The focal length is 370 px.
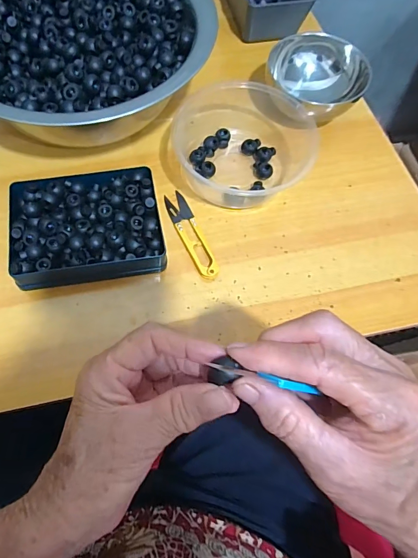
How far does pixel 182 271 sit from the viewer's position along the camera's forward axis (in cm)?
37.0

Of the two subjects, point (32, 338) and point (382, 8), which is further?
point (382, 8)

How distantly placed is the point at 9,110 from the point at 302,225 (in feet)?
1.023

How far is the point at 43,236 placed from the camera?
0.332m

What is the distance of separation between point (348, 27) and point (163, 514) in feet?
2.932

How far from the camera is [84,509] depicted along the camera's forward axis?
17.8 cm

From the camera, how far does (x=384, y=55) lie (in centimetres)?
85.9

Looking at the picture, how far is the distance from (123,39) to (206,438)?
1.416 feet

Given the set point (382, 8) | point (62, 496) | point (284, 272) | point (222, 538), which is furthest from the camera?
point (382, 8)

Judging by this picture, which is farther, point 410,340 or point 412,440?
point 410,340

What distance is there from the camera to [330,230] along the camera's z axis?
0.414m

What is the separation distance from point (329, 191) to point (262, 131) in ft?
0.349

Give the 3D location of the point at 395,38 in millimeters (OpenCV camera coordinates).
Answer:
(374, -497, 830)

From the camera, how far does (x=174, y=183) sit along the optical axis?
0.412 metres

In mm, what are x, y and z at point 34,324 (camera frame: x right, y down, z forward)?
(-165, 43, 325)

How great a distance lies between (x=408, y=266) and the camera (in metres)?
0.407

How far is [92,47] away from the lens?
35.5 cm

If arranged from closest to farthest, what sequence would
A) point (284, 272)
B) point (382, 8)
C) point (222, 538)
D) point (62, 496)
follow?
point (62, 496) → point (222, 538) → point (284, 272) → point (382, 8)

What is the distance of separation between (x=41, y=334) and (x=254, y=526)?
255mm

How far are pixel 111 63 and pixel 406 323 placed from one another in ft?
1.274

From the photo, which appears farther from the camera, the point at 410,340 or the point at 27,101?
the point at 410,340

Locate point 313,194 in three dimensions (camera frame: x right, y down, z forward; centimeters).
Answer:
(10.9, -9.3, 42.8)

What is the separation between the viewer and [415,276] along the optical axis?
1.322 feet
